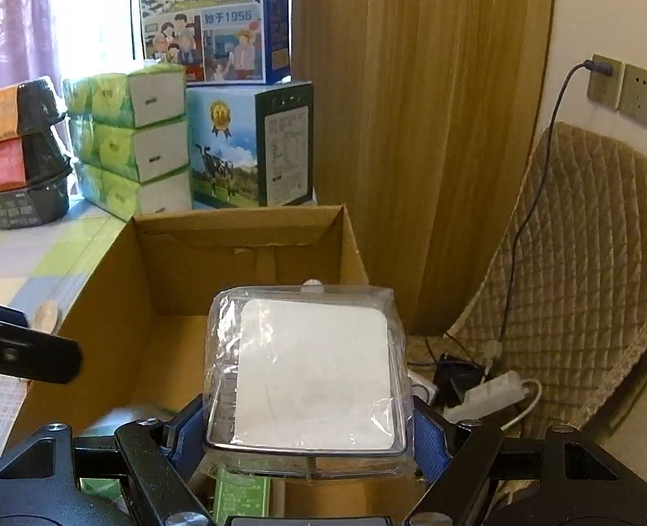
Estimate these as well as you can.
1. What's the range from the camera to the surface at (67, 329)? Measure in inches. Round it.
10 in.
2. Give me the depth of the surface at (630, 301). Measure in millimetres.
454 mm.
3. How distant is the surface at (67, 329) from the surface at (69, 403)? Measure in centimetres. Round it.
5 cm.
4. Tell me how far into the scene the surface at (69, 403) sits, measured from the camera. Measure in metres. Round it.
0.24 m.
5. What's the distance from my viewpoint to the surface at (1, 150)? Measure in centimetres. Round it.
54 cm.
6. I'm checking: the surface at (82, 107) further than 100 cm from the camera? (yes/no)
No.
